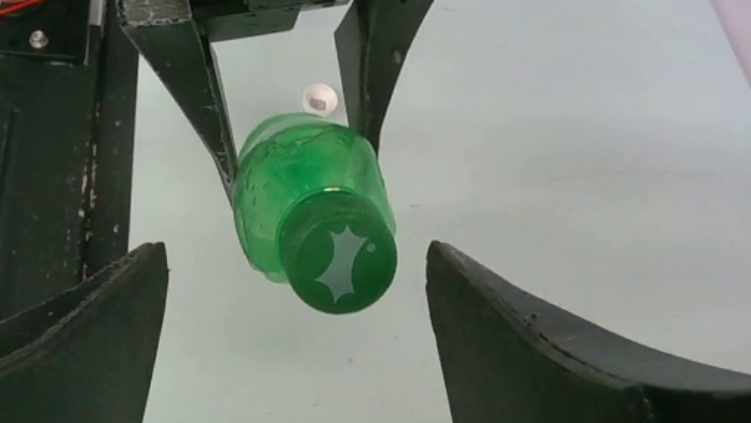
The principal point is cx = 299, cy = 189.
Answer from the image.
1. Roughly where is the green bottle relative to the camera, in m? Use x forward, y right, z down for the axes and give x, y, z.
(0.152, 0.004, 0.008)
